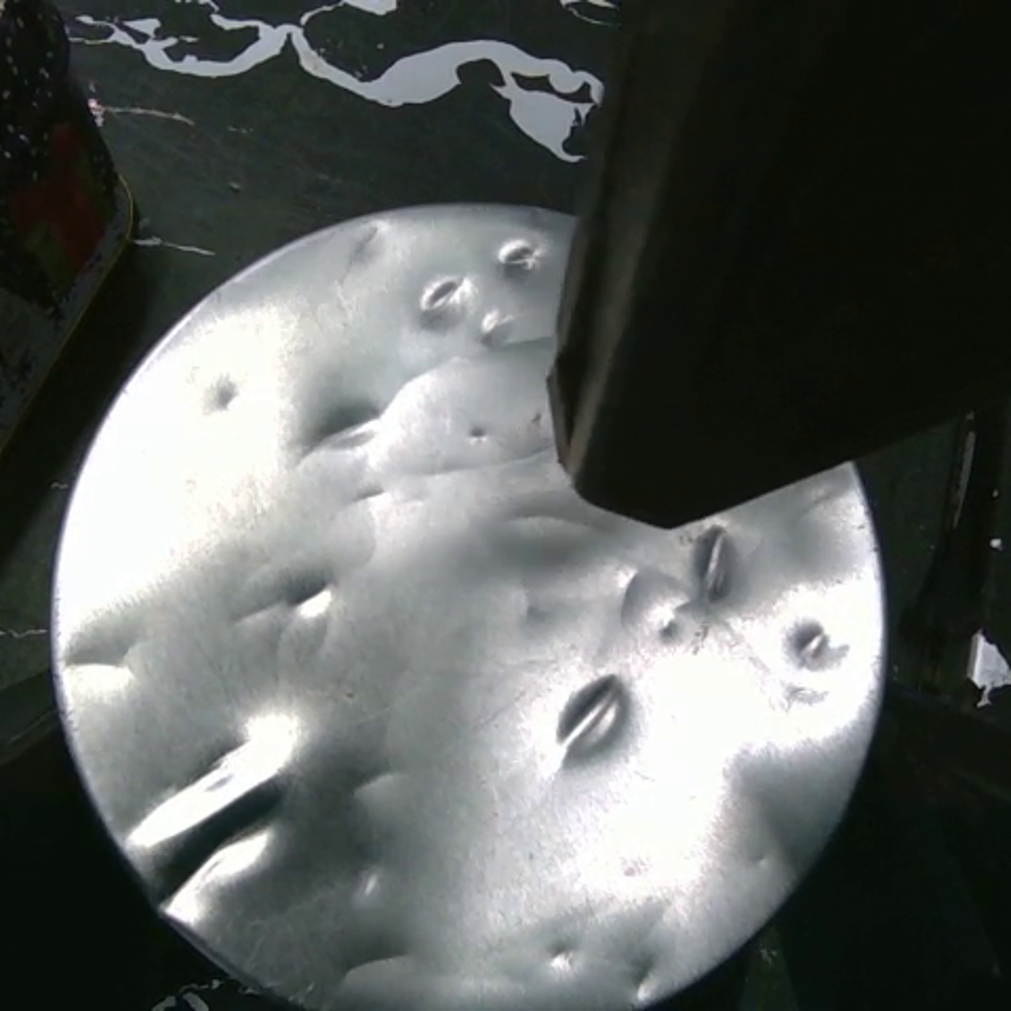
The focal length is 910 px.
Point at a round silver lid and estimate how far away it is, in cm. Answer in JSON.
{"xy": [468, 715], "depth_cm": 8.2}
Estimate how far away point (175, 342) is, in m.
0.09
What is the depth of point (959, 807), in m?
0.08
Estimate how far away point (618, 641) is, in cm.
8.3
